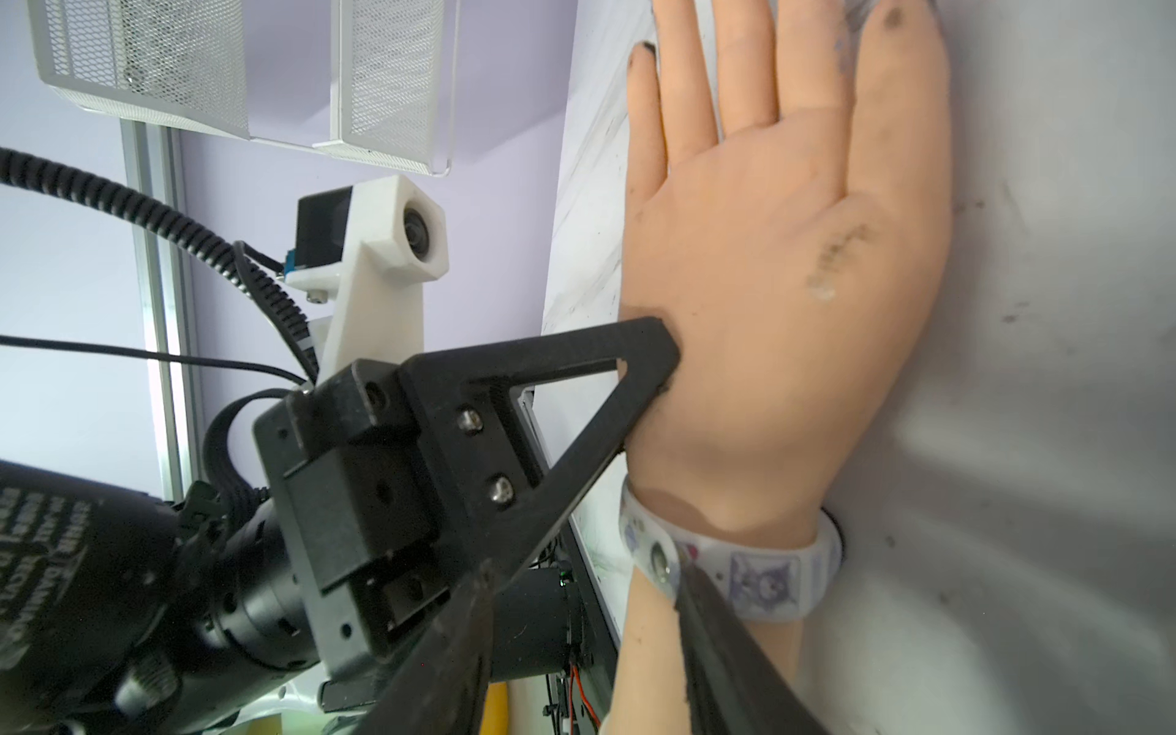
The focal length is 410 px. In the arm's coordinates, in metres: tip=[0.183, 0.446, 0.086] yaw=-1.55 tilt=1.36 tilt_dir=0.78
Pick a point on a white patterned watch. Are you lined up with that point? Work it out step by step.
White patterned watch: pixel (773, 583)
Going straight down, the gripper lands at: (825, 582)
Gap right in the image ≈ 0.012 m, ignoring height (the point only appears left of the landing spot because of the viewpoint)
Gap up in the image ≈ 0.002 m
Image right, in the arm's axes = (cos(yaw), sin(yaw)) = (cos(-1.55), sin(-1.55)) = (0.021, -1.000)
Image up, in the arm's axes = (-sin(yaw), cos(yaw)) = (1.000, 0.021)
Move = gap right × image right + gap up × image up = 0.012 × (0.021, -1.000) + 0.002 × (1.000, 0.021) = (0.002, -0.012) m
Target = tip + move = (0.183, 0.446) + (0.002, -0.012) = (0.185, 0.434) m
Distance to move = √(0.002² + (-0.012)²) = 0.012 m
Lined up (within 0.02 m)? 0.012 < 0.02, so yes
